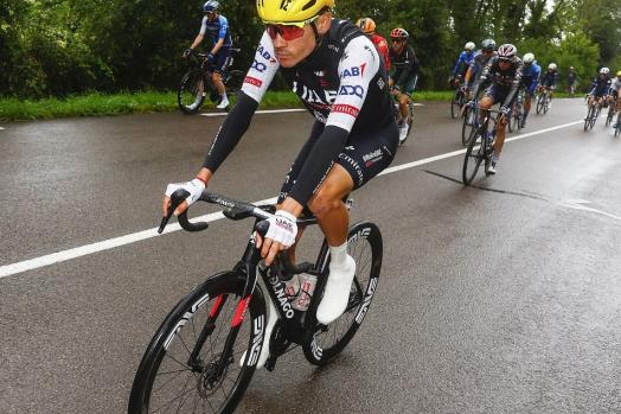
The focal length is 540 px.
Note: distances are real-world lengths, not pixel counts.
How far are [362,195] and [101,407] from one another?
4.92 m

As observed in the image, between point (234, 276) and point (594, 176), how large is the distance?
10007 mm

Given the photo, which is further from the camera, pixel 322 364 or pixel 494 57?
pixel 494 57

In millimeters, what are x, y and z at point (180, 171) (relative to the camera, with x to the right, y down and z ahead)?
(-1720, -470, 7104)

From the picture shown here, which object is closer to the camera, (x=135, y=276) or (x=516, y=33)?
(x=135, y=276)

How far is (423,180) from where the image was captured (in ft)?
27.6

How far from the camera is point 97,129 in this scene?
9.00m

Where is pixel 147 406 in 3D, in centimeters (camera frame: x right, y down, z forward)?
(-68, 83, 222)

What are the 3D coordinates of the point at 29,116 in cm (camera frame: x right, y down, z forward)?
(-483, -154, 914)

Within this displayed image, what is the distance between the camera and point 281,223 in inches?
84.8

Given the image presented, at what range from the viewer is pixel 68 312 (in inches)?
138

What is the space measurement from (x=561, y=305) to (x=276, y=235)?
351 centimetres

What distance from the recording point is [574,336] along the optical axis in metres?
4.16

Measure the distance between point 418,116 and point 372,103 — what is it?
1421 cm

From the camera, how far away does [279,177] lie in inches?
292

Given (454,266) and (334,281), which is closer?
(334,281)

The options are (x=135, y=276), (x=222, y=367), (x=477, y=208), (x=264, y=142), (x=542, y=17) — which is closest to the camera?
(x=222, y=367)

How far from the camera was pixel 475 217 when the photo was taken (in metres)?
6.90

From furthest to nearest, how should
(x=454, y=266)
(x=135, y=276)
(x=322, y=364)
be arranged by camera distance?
(x=454, y=266) > (x=135, y=276) > (x=322, y=364)

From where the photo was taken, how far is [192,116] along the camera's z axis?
1127 centimetres

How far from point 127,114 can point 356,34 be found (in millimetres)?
8995

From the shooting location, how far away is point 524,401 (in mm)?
3285

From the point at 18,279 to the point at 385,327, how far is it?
8.78 ft
